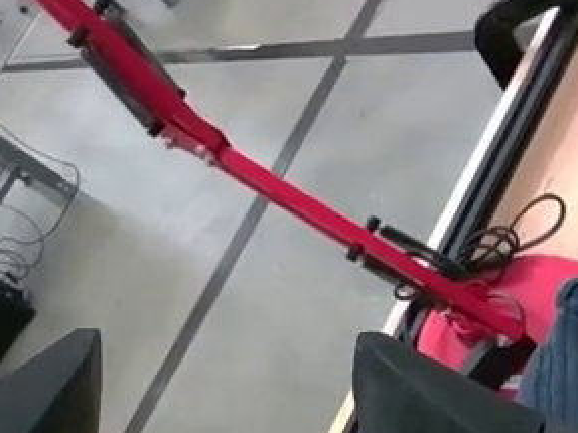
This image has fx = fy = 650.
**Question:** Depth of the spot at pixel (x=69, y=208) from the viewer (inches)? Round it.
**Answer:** 117

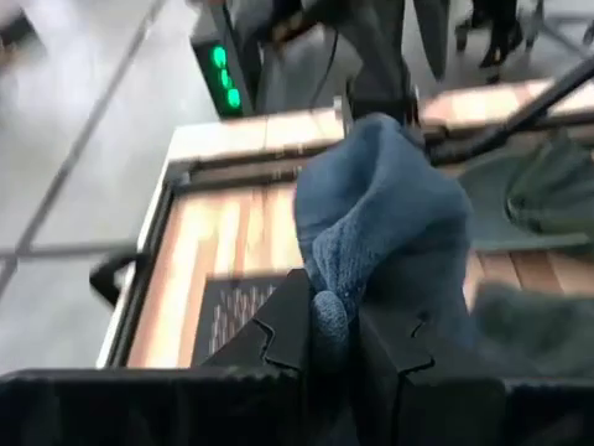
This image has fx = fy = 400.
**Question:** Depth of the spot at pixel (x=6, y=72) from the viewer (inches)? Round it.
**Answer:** 126

